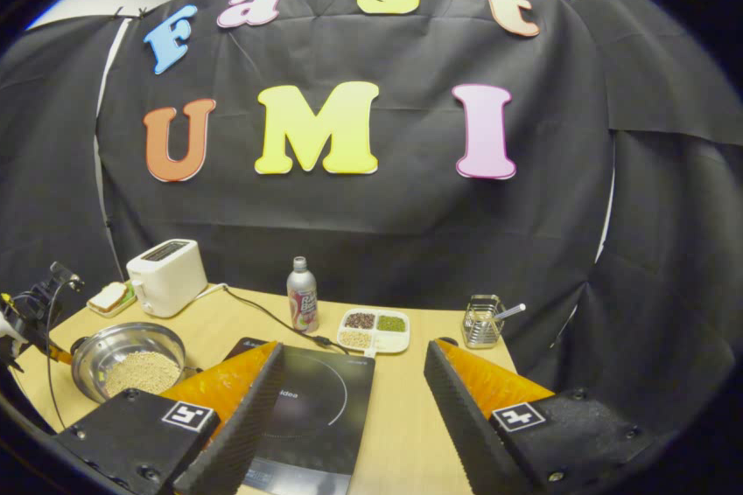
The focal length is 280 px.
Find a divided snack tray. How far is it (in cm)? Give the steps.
Position in the image: (368, 338)
Endpoints: (338, 328), (409, 335)
Apparent span = sqrt((409 - 338)^2 + (335 - 328)^2) = 71 px
Real span: about 16.2 cm
Distance = focal length * real span / apparent span = 280 * 16.2 / 71 = 63.9 cm
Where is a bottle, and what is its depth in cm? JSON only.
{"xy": [302, 282], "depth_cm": 58.4}
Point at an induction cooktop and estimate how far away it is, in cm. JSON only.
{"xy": [325, 382], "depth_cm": 41.5}
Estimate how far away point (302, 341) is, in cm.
59.2
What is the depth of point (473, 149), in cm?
65.5
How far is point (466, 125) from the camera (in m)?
0.646
